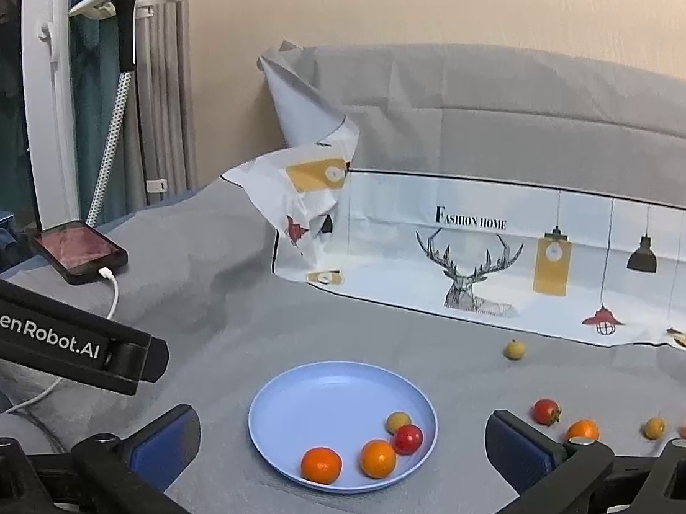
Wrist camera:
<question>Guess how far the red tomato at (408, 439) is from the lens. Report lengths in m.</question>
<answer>0.443 meters.</answer>
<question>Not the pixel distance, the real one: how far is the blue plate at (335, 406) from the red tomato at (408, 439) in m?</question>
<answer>0.102 meters.</answer>
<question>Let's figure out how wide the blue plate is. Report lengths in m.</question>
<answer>0.194 meters.</answer>
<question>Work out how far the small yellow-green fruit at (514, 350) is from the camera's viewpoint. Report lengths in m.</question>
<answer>0.597 meters.</answer>
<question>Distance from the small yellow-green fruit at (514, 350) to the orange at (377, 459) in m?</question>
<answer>0.283 meters.</answer>
